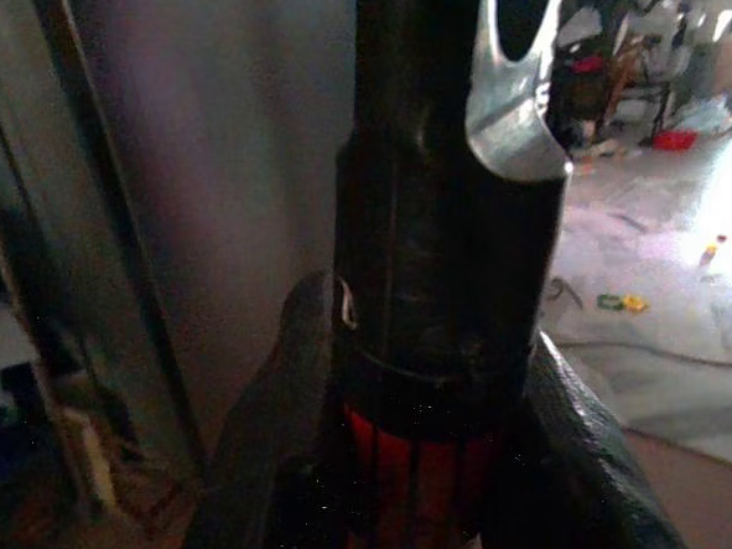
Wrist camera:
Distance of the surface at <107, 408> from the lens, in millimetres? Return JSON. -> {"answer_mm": 942}
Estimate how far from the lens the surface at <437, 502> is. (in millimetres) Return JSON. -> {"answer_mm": 64}
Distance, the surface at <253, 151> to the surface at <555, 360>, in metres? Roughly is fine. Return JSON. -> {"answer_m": 0.81}
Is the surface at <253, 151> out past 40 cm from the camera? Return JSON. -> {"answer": true}
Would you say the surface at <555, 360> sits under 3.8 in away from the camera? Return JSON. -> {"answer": true}
